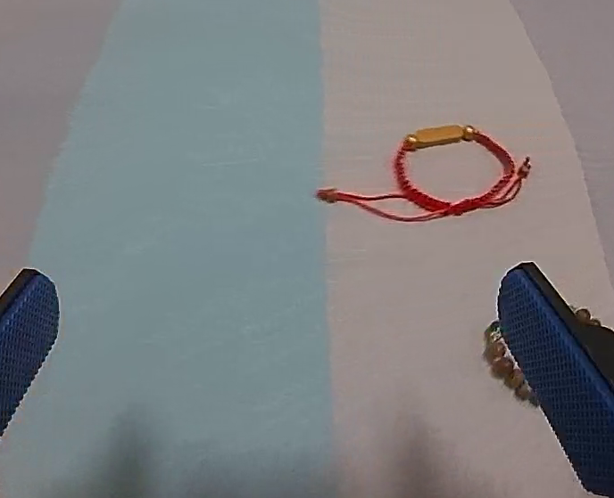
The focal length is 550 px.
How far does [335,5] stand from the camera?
0.358m

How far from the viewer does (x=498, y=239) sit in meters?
0.265

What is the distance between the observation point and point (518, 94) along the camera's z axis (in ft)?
1.034

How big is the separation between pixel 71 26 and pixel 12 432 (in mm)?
279

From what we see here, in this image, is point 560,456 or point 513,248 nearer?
point 560,456

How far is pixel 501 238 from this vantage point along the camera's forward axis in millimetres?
266

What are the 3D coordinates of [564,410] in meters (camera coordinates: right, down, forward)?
(0.044, 0.030, 0.085)

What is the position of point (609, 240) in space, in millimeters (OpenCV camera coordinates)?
(163, 3, 266)

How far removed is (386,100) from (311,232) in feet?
0.329

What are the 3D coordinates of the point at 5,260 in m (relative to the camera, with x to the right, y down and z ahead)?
(-0.153, 0.012, 0.252)

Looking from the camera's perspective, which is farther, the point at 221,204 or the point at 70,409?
the point at 221,204

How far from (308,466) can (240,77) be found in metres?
0.223

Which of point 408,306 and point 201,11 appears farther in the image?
point 201,11

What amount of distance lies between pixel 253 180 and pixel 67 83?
5.74 inches

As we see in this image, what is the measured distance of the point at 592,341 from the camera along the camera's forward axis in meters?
0.084

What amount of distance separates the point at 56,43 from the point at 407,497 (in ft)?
1.147

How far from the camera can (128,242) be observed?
0.261 meters

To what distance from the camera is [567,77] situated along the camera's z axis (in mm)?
326

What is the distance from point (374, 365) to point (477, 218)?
0.093m

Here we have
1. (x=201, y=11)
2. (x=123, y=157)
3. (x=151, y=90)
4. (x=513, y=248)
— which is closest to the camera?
(x=513, y=248)

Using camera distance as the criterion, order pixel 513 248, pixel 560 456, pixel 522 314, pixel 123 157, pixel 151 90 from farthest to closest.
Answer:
pixel 151 90 > pixel 123 157 > pixel 513 248 > pixel 560 456 > pixel 522 314

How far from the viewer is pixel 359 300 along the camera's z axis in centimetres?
25.1

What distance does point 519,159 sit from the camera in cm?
29.0
